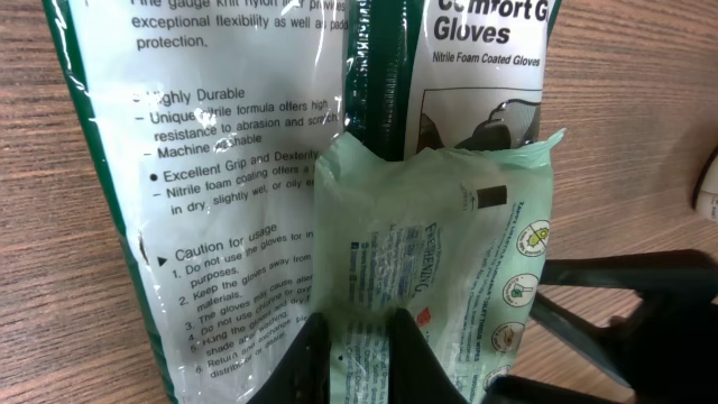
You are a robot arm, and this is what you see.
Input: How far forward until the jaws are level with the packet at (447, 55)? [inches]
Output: Roughly 1.4 inches
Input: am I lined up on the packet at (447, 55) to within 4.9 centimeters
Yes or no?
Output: No
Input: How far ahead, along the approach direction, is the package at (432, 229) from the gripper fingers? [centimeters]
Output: Roughly 0.8 centimeters
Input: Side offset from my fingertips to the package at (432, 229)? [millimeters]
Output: Right 19 millimeters
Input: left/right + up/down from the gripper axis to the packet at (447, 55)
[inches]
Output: Right 1.0 inches, up 2.5 inches
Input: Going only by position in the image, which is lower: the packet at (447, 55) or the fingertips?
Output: The fingertips
